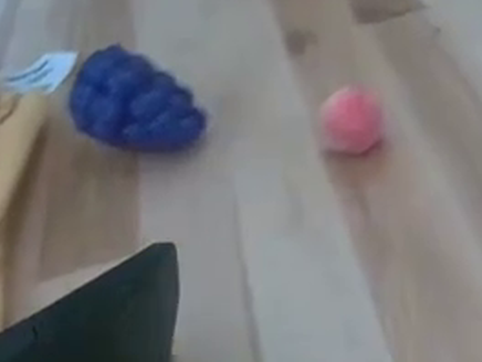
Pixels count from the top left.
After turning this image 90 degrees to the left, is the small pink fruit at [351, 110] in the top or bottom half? top
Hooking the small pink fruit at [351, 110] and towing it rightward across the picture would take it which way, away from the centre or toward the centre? away from the centre
